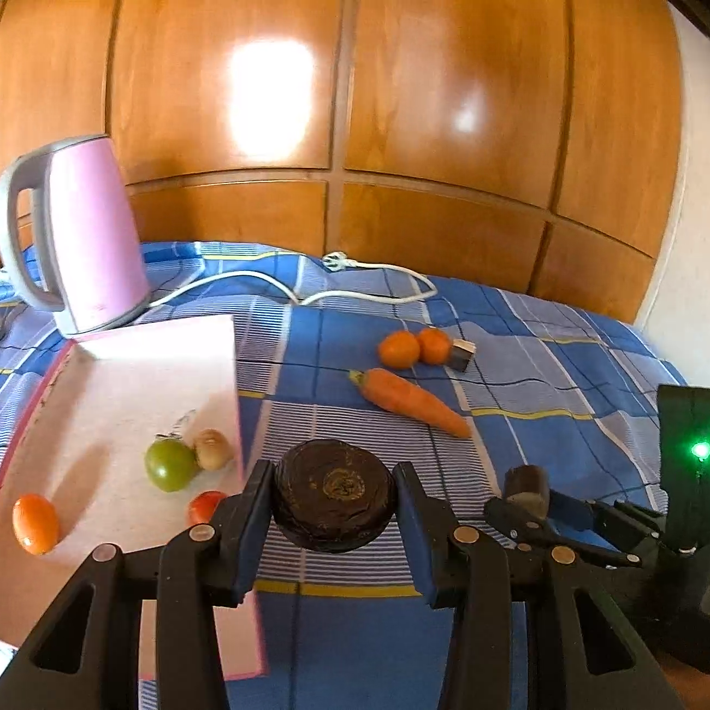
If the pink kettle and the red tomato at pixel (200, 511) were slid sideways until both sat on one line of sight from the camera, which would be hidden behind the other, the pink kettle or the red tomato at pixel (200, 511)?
The pink kettle.
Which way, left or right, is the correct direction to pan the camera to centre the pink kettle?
Left.
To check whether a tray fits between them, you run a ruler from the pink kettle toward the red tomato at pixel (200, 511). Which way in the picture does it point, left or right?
Right.
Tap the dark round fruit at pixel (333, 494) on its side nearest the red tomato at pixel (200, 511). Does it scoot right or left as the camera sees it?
Right.
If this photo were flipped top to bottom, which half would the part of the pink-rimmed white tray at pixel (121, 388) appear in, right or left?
Left.
